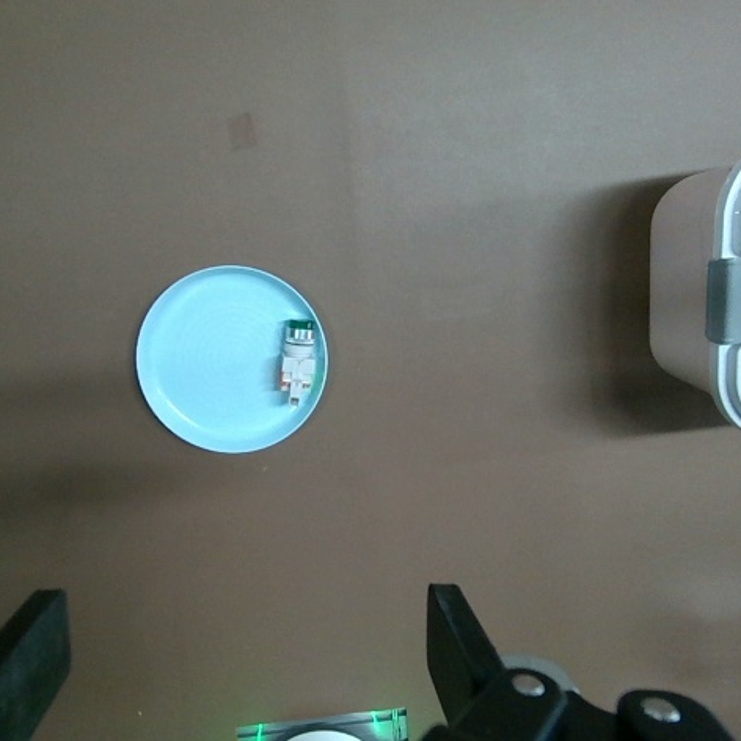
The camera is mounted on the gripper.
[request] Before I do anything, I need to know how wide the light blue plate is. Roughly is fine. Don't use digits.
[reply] One hundred eighty-five millimetres.
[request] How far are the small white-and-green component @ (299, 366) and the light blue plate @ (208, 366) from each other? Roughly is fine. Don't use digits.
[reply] Ninety-three millimetres.
